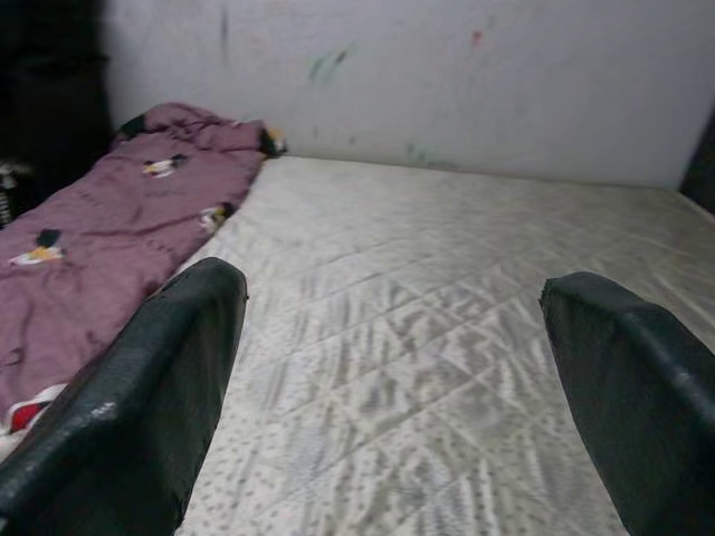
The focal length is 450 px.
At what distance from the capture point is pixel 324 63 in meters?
1.311

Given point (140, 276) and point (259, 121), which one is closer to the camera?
point (140, 276)

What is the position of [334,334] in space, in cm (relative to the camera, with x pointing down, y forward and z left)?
(11.1, 70.5, 3.4)

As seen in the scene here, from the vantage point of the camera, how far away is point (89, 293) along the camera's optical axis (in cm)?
71.8

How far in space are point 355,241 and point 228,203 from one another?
0.316 m

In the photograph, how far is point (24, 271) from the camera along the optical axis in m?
0.779

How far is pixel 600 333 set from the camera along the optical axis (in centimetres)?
8.0

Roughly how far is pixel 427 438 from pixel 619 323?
0.515 metres

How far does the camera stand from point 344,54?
4.248ft

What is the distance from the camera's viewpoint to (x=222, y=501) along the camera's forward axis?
1.533 feet

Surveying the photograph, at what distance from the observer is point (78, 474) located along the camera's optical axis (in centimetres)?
5.3

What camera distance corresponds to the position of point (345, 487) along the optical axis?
1.599 feet

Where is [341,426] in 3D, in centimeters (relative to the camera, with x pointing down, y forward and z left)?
(20.0, 55.8, 1.9)

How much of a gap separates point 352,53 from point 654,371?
1372 millimetres

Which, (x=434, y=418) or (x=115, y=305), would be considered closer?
(x=434, y=418)

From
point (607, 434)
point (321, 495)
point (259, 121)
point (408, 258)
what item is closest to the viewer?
point (607, 434)

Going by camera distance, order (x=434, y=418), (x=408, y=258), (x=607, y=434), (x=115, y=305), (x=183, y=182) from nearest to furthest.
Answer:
(x=607, y=434)
(x=434, y=418)
(x=115, y=305)
(x=408, y=258)
(x=183, y=182)

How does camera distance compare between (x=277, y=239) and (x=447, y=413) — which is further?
(x=277, y=239)

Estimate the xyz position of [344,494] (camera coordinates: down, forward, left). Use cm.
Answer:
(24.4, 48.0, 1.3)

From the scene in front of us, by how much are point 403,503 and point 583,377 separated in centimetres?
45.2

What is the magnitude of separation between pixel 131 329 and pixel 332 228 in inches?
37.48

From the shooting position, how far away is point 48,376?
1.853 feet

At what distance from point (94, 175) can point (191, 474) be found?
1228 mm
